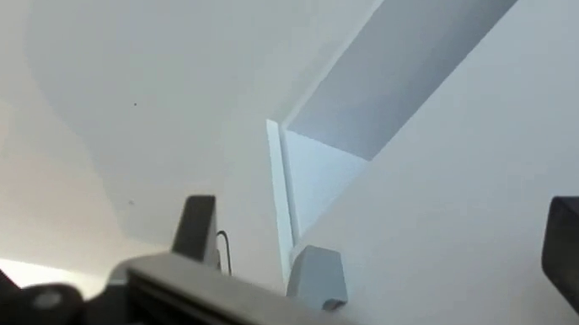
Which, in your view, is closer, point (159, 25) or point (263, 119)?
point (159, 25)

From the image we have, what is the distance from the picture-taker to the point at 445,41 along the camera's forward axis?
35.9 cm

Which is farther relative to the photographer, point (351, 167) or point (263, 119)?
point (263, 119)

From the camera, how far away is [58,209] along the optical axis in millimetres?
541

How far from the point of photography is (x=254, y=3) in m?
0.412

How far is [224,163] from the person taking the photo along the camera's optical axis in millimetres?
519

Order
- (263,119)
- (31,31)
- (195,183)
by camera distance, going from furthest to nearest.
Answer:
(195,183), (263,119), (31,31)

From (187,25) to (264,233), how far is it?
0.157 m

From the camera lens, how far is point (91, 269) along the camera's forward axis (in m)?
0.606

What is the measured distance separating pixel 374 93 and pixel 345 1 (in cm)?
7.5

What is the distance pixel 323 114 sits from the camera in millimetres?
397

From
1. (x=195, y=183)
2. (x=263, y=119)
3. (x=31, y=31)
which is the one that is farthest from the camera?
(x=195, y=183)

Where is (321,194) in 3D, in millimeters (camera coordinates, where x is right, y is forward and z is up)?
(20, 386, -19)

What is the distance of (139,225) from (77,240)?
6.2 cm

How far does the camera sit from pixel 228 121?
0.487 m

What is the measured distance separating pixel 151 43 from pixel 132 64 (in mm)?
24

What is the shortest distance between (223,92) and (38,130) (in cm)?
14.9

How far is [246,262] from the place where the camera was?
1.240 ft

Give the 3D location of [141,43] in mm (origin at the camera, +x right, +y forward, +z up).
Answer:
(-104, 427, 84)

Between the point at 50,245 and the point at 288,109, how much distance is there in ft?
0.885

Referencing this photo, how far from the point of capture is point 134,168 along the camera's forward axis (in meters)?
0.515

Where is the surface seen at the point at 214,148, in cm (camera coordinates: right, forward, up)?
(-6.2, 50.6, 1.2)
